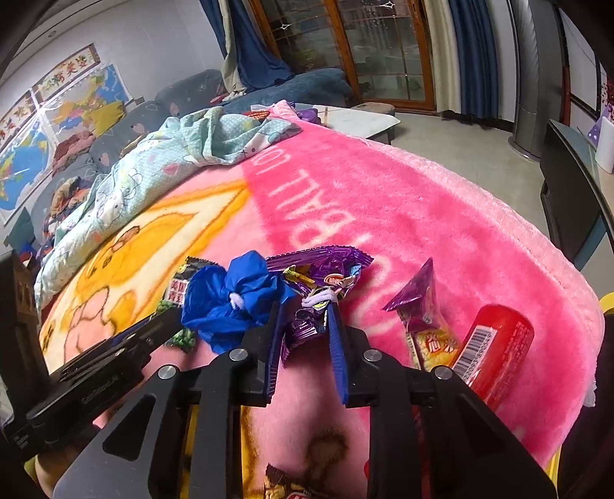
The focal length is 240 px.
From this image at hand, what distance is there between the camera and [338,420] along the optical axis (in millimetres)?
98

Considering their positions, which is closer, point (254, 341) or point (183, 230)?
point (254, 341)

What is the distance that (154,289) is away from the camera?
206 mm

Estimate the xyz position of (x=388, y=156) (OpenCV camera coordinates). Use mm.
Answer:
(96, -109, 242)

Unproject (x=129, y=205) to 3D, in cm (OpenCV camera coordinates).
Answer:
(-32.8, -8.7, 34.5)

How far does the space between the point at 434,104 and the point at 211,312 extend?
7.345 ft

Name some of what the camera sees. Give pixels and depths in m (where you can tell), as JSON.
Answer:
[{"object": "rumpled cartoon-print quilt", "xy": [184, 154], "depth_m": 0.366}, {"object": "dark sofa", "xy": [184, 92], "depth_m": 1.958}, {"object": "purple-and-yellow snack pouch", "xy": [422, 307], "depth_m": 0.101}, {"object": "crumpled purple wrapper", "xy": [319, 276], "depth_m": 0.133}, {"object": "brown wrapper", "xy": [284, 486]}, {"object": "red cylindrical package", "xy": [495, 342], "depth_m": 0.066}]

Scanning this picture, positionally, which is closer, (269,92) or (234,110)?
(269,92)

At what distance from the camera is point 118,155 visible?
1596 millimetres

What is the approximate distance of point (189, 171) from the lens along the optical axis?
0.371m

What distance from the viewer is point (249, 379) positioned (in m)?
0.068

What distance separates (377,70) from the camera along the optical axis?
168.9 cm

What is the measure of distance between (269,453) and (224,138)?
1.374ft

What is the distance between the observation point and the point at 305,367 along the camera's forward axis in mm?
123

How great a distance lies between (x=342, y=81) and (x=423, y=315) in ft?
7.376

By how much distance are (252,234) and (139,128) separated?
2.514 meters

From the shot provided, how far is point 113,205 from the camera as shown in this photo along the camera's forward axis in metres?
0.334

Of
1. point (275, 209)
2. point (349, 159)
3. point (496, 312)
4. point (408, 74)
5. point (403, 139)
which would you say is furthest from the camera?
point (408, 74)
